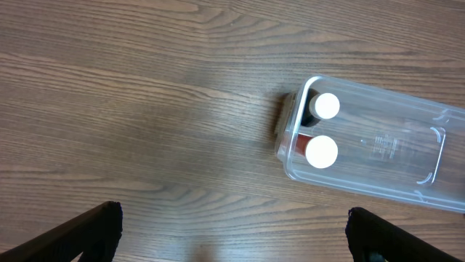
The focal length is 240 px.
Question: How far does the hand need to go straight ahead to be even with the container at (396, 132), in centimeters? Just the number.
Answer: 29.2

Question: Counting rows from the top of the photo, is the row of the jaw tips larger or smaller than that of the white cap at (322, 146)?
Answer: larger

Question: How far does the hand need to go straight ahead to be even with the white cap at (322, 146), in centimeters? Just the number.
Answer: 14.4

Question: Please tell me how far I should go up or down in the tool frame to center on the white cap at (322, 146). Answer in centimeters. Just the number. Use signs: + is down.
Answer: 5.0

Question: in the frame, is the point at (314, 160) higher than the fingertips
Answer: yes

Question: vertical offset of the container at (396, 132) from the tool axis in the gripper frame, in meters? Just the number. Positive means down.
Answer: 0.106

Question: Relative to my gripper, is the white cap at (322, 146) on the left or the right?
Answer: right

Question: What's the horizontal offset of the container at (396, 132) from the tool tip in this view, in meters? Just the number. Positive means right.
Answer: 0.281

